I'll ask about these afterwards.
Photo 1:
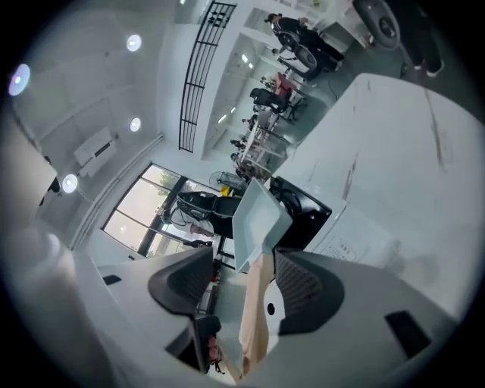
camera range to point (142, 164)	442 cm
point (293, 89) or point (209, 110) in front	Point (293, 89)
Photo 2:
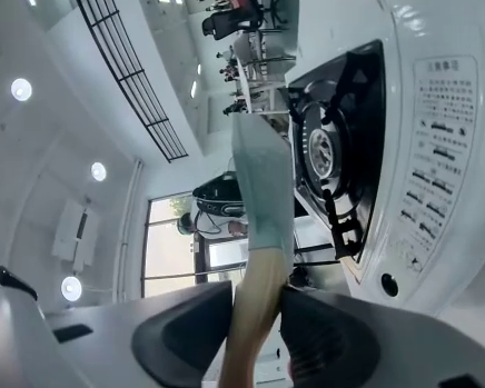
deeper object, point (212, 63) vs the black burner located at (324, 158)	Point (212, 63)
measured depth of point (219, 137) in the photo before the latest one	686 cm
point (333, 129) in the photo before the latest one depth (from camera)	26 cm
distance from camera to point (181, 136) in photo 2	544 cm
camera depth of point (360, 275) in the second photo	16 cm
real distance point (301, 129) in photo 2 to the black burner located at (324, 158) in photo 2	8 cm
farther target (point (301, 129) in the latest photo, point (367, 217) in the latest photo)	Point (301, 129) in the latest photo
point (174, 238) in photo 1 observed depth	367 cm
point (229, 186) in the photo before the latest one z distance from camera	482 cm
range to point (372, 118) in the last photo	11 cm
